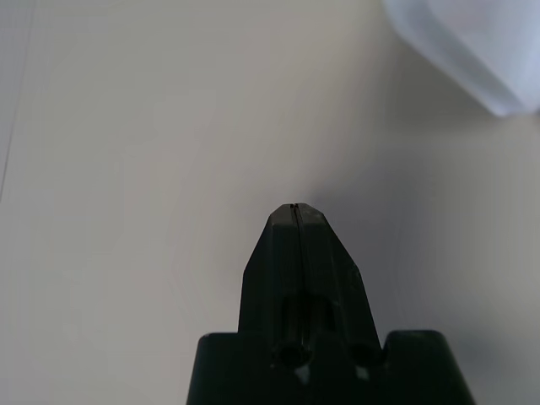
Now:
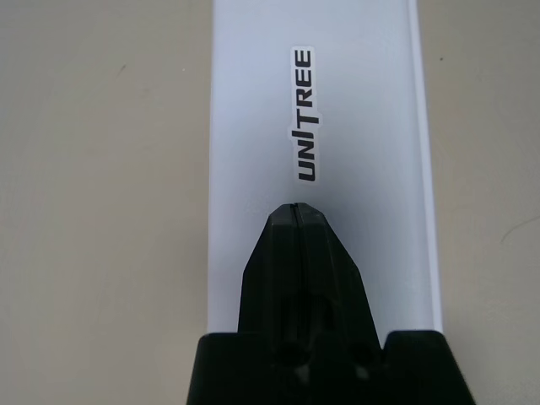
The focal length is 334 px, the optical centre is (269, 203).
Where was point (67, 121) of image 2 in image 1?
out of view
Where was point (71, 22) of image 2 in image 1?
out of view
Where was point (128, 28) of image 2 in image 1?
out of view
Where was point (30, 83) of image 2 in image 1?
out of view
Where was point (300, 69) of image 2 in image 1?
out of view
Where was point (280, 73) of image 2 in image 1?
out of view
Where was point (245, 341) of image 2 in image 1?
on the gripper
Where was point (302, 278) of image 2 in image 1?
on the gripper
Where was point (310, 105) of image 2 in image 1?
out of view
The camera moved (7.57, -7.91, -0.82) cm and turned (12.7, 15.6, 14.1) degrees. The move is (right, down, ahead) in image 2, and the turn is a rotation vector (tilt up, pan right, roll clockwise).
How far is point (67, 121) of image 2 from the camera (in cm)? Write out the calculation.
In image 1: out of view, so can't triangulate
Depth ≈ 18.2 cm
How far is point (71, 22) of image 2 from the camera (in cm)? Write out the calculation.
In image 1: out of view, so can't triangulate
Depth ≈ 19.3 cm
